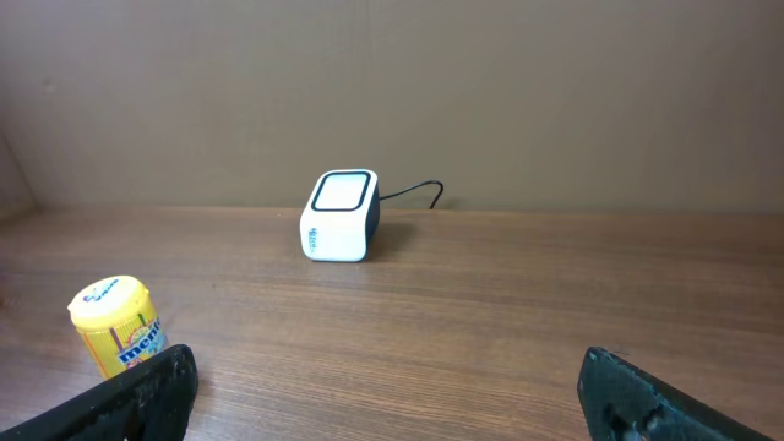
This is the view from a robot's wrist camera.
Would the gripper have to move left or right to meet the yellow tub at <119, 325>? left
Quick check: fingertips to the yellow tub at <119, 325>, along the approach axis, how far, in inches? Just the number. 7.2
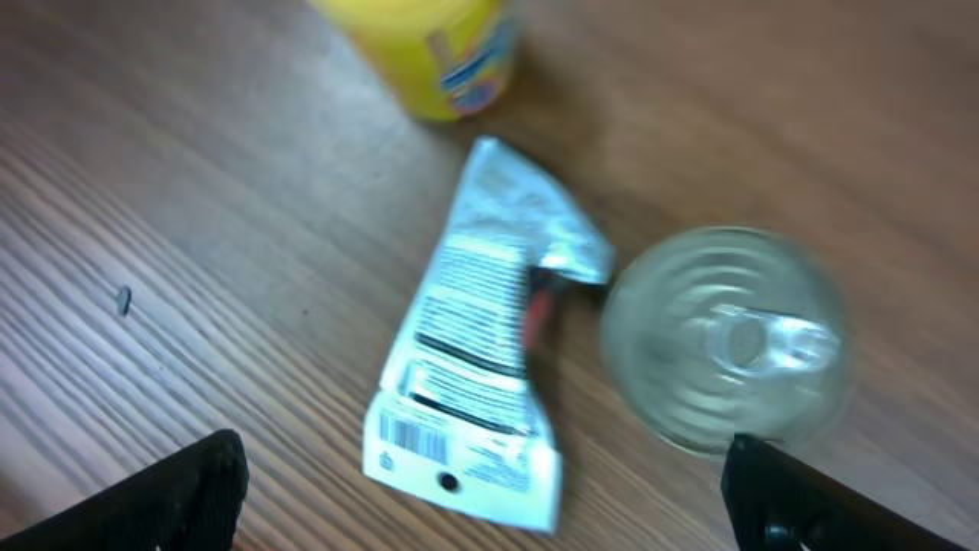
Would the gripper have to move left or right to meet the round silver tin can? right
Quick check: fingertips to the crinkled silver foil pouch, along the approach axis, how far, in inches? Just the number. 2.8
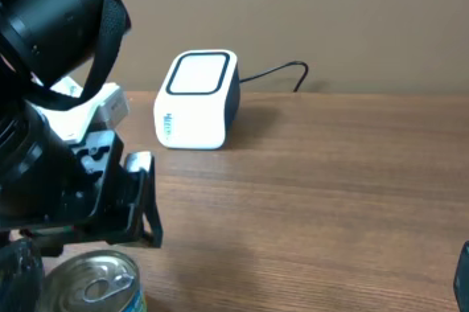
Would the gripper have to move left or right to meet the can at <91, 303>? left
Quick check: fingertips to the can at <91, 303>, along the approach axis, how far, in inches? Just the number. 5.2
